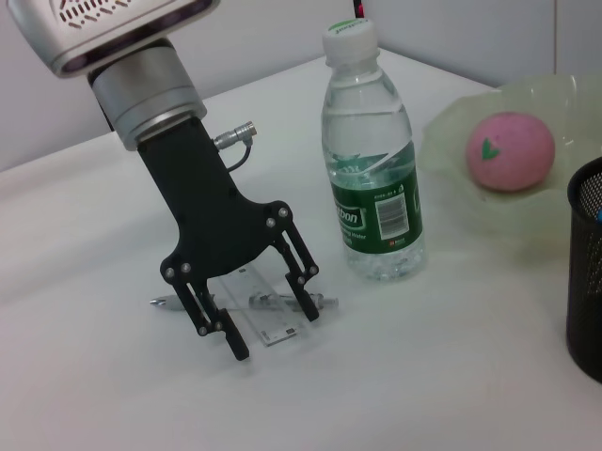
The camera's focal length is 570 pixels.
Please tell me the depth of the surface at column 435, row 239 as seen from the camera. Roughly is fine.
45 cm
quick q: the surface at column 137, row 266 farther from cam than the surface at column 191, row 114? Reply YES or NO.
YES
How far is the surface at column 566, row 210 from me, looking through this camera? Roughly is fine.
37 cm
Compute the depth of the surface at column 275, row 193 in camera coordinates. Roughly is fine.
57 cm
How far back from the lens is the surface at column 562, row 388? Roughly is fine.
31 cm
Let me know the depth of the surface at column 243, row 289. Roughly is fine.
44 cm
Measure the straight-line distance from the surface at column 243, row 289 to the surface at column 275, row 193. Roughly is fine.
15 cm
